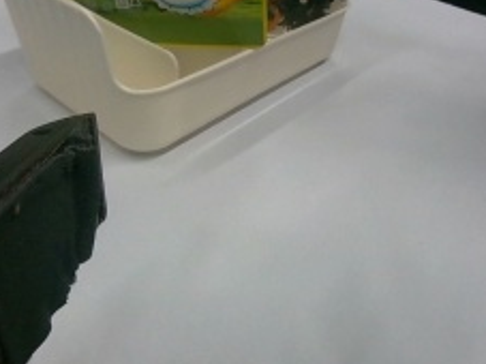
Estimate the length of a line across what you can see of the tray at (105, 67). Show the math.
Physical size ~ 23.1 cm
Edge pixels: (22, 44), (333, 51)
Size in pixels = sqrt((333 - 22)**2 + (51 - 44)**2) = 311 px
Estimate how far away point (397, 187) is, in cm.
28.2
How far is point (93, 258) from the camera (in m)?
0.218
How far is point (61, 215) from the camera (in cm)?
7.6
